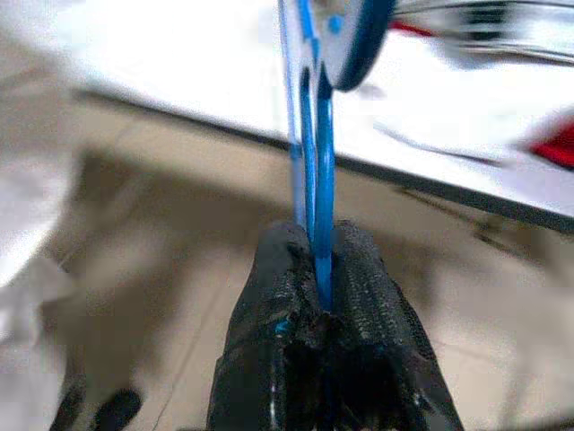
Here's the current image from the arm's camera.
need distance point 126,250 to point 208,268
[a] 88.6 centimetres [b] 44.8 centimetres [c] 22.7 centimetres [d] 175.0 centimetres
c
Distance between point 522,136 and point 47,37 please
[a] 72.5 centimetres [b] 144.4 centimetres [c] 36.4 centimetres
c
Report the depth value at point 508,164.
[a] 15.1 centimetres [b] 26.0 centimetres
b
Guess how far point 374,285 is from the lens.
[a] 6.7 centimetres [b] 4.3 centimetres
a
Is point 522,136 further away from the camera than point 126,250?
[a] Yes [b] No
b
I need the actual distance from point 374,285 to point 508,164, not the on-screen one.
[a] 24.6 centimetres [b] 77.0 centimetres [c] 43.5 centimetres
a
